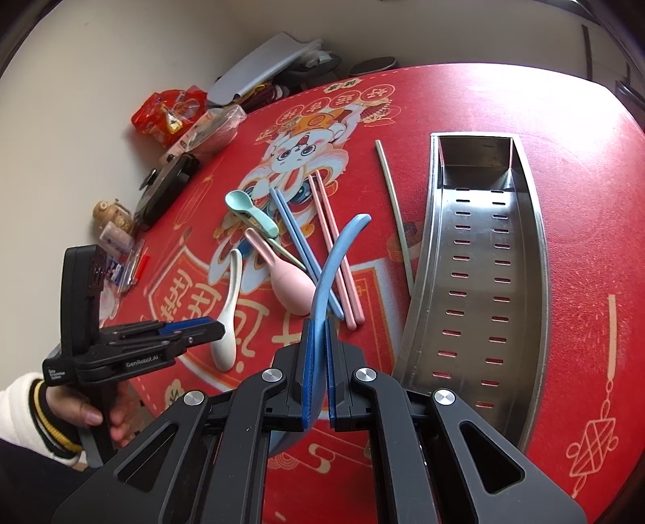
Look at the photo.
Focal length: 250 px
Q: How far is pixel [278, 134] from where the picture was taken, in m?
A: about 0.466 m
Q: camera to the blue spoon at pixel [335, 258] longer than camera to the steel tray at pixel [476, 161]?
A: nope
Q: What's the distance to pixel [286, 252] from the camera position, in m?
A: about 0.271 m
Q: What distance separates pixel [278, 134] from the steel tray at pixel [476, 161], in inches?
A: about 15.6 in
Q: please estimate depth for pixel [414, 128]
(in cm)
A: about 28.6 cm
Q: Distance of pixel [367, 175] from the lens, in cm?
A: about 28.0 cm
